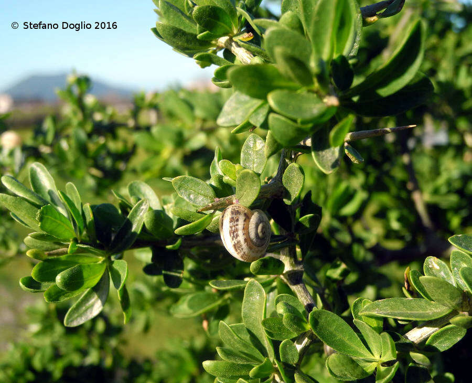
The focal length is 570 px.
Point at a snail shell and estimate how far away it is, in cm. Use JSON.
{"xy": [245, 232], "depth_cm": 13.2}
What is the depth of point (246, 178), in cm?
12.9
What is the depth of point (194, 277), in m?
0.19
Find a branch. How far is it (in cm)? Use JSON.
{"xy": [355, 136], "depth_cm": 13.5}
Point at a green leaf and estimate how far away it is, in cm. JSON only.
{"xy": [405, 308], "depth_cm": 13.3}
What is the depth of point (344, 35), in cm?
12.3
